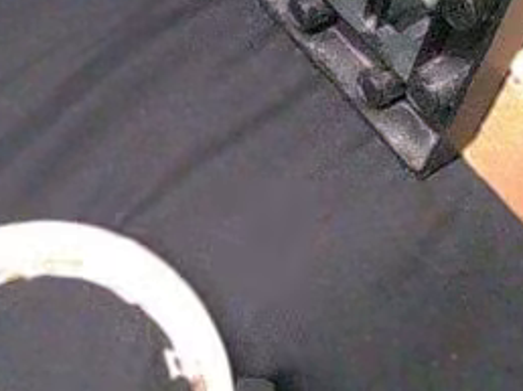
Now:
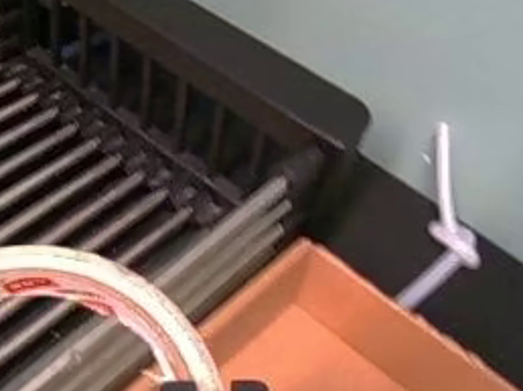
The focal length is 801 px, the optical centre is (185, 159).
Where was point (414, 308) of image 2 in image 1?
out of view
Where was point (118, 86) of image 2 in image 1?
out of view
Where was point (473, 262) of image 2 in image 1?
out of view
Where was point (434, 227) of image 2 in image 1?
out of view
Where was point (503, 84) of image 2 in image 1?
out of view
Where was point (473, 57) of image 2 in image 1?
out of view
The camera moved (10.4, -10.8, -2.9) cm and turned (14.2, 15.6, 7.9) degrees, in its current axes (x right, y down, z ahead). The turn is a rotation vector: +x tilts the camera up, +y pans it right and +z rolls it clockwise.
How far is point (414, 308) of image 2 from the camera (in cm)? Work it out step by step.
In image 1: out of view, so can't triangulate
Depth ≈ 36.7 cm
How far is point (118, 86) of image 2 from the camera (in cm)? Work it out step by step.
In image 1: out of view, so can't triangulate
Depth ≈ 40.7 cm
